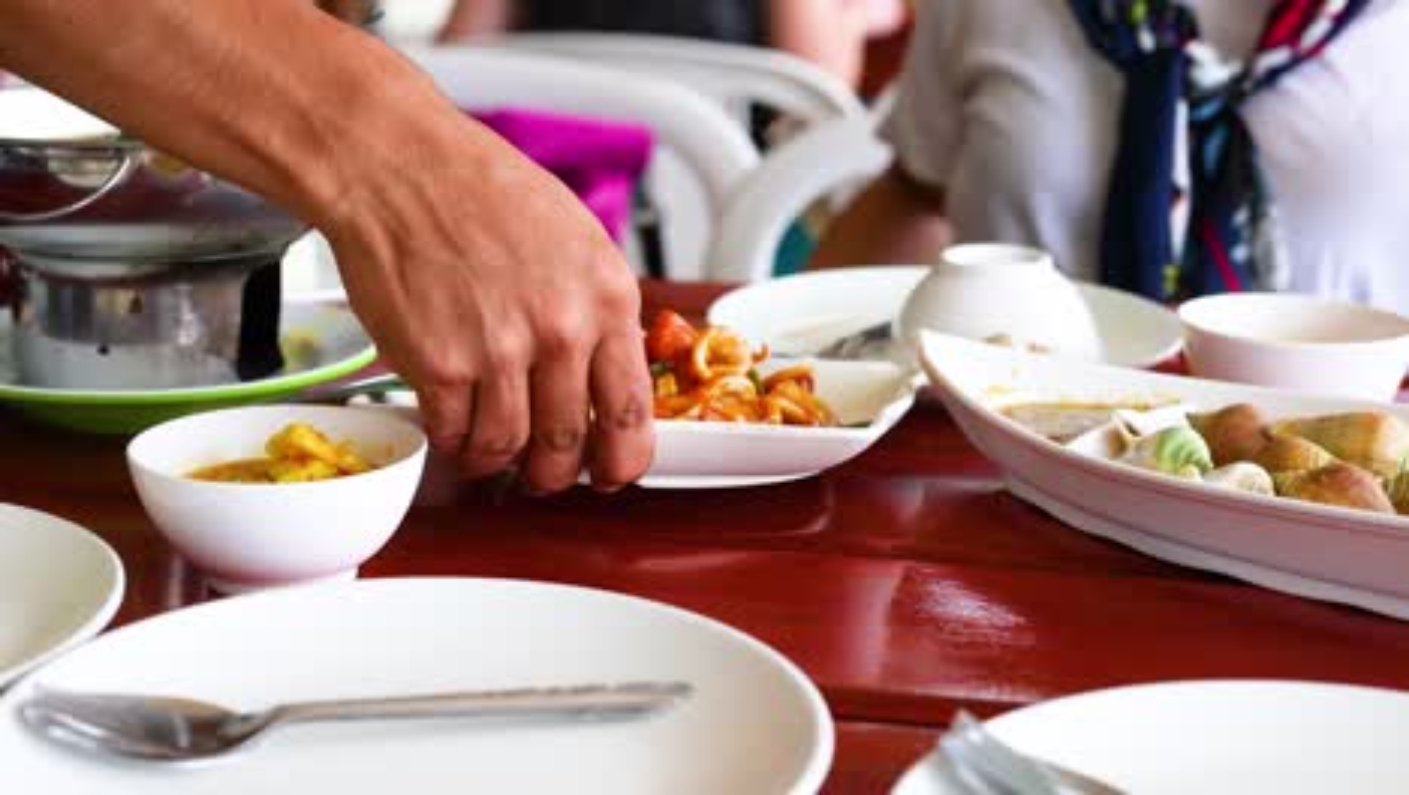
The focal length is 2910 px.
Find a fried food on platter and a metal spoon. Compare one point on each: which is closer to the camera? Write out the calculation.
Fried food on platter: at (727, 377), depth: about 119.1 cm
Metal spoon: at (236, 730), depth: about 93.5 cm
Depths: 93.5 < 119.1
Answer: metal spoon
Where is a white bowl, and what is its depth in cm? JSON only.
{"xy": [275, 510], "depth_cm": 103.3}
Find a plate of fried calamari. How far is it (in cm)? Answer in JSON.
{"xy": [757, 408], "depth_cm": 117.3}
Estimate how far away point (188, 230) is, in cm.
122.6
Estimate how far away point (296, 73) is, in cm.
103.8
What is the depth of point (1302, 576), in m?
1.08
